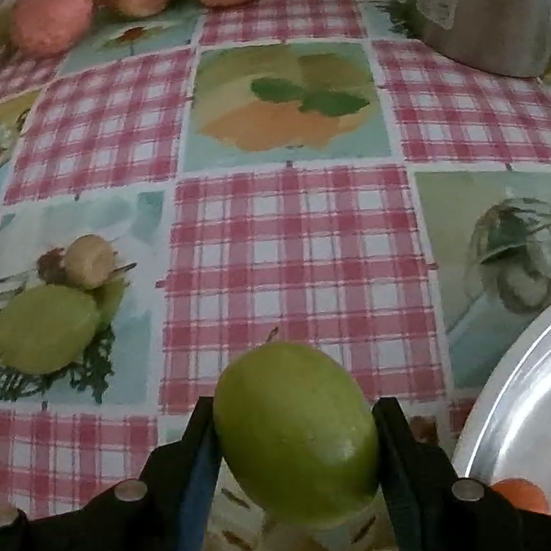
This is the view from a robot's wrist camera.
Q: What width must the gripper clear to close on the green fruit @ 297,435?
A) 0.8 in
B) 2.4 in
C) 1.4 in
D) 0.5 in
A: C
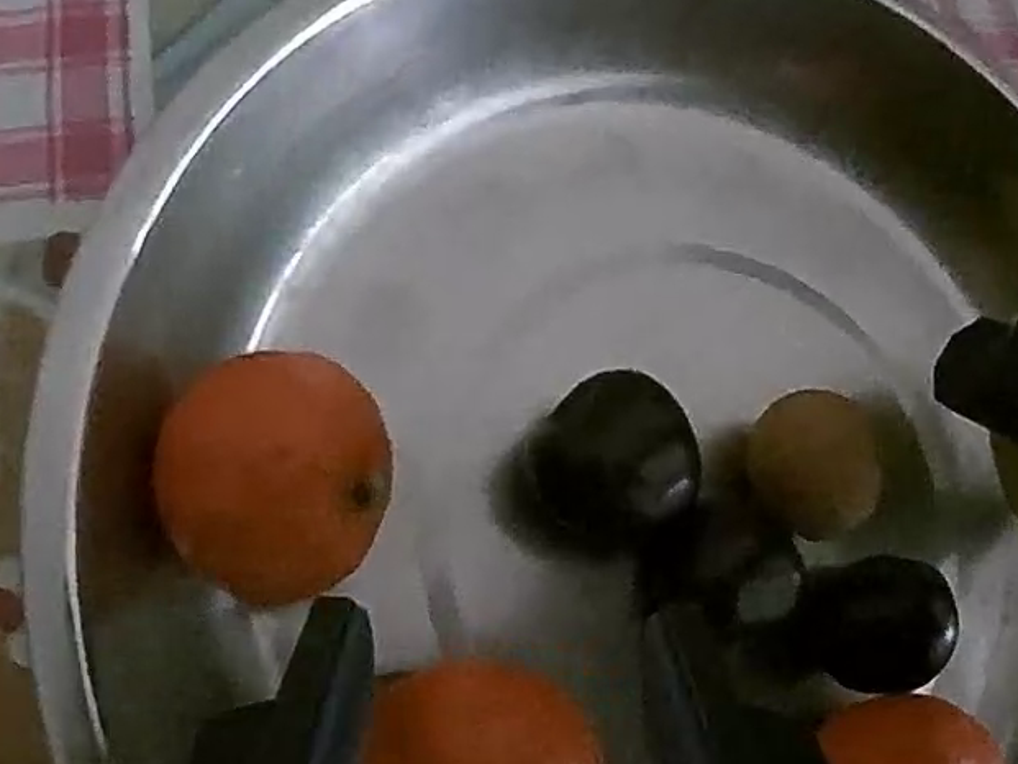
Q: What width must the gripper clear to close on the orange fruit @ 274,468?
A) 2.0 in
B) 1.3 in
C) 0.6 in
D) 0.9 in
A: B
